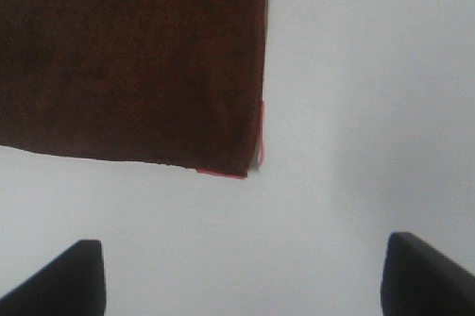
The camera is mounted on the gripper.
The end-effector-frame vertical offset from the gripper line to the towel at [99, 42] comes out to 1.3 inches up.
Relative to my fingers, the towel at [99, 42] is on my left.
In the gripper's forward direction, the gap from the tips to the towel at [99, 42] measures 6.8 inches.
